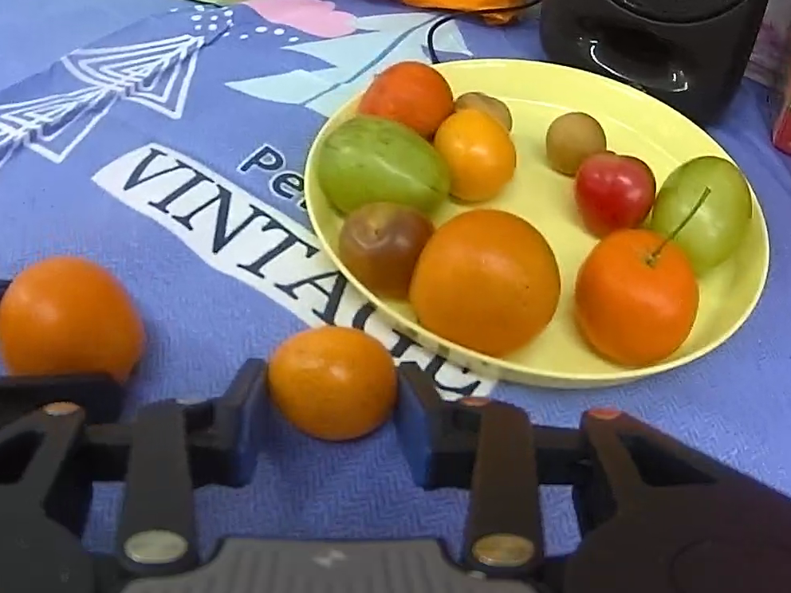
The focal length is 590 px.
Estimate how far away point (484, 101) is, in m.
0.237
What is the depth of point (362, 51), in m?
0.326
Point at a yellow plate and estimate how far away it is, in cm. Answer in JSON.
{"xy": [639, 125], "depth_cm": 25.2}
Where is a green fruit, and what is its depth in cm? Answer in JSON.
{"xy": [372, 158], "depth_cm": 20.1}
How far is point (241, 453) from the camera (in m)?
0.094
